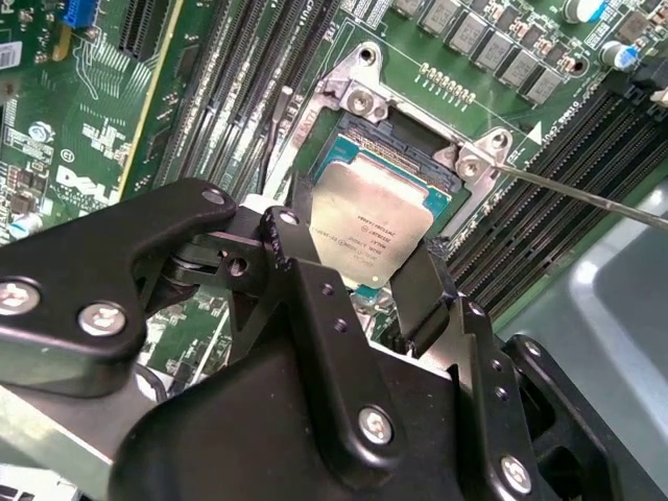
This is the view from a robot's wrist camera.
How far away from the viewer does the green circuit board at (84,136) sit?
15.5cm

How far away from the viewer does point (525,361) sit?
10.7cm

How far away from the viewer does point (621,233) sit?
16.4cm

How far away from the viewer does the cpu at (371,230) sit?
14.6cm

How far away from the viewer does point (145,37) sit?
12.7cm

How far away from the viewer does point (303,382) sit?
7.1cm

